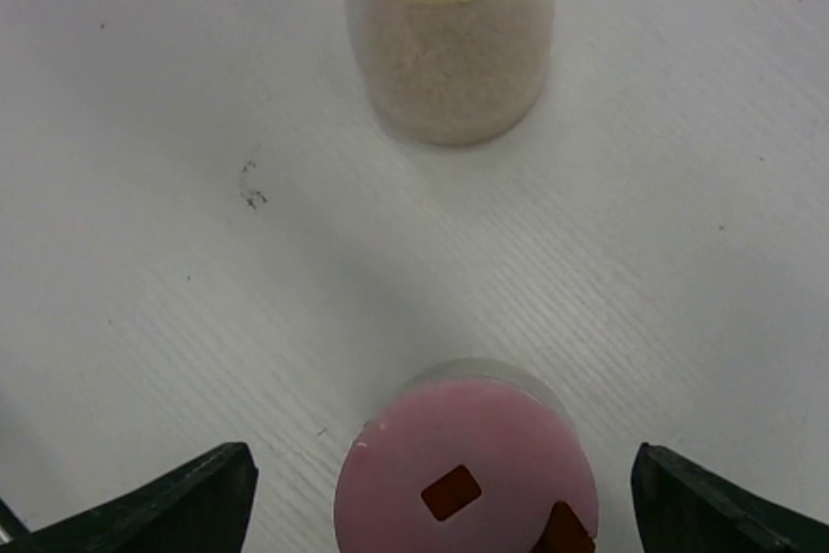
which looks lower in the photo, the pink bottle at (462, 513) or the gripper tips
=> the pink bottle at (462, 513)
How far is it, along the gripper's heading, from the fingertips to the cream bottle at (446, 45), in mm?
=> 84 mm
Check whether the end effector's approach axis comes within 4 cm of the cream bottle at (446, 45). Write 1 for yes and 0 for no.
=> 0
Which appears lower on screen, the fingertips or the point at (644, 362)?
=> the fingertips
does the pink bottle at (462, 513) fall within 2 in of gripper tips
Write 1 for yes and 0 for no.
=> 1
